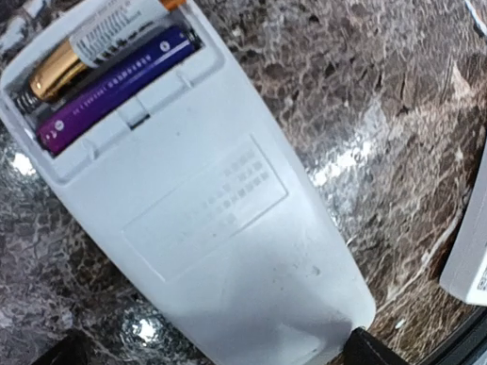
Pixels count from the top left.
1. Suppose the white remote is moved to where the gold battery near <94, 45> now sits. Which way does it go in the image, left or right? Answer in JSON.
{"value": "left"}
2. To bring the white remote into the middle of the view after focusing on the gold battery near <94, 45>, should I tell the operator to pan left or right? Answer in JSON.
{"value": "right"}
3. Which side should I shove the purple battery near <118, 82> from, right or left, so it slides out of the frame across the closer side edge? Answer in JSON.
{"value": "right"}
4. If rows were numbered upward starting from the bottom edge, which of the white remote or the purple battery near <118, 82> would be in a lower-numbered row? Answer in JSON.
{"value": "the white remote"}
